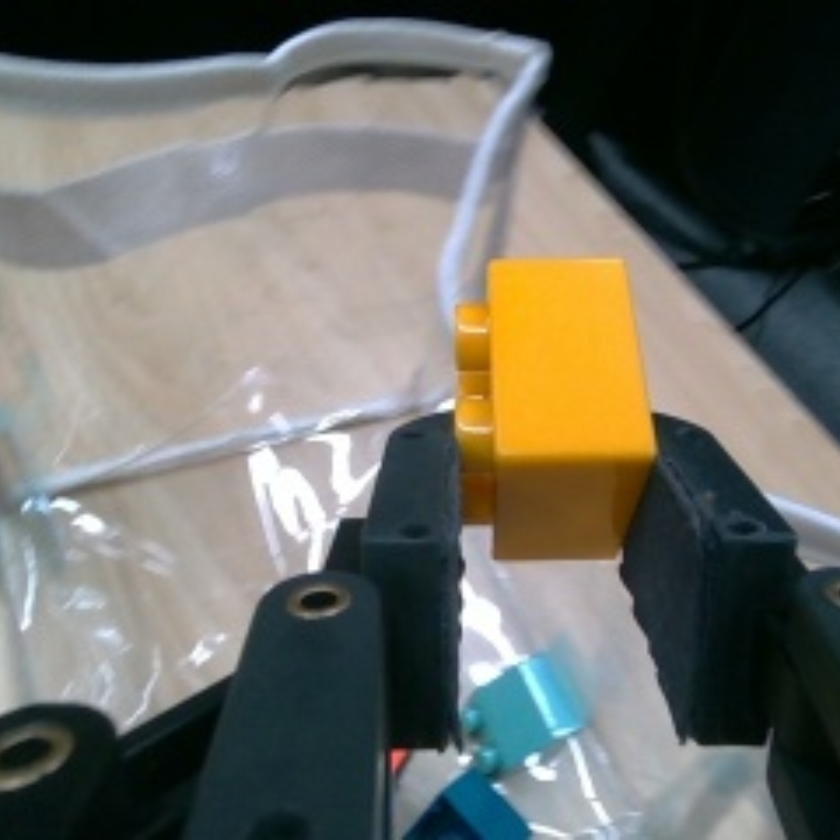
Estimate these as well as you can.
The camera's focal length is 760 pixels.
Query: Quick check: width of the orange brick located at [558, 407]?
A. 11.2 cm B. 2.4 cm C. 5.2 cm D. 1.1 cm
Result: B.
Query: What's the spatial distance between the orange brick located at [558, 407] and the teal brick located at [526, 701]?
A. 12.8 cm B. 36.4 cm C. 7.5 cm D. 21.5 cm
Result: D.
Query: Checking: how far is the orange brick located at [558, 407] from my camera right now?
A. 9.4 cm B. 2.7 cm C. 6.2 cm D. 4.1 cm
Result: A.
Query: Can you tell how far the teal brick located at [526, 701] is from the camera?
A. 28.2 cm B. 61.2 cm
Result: A.
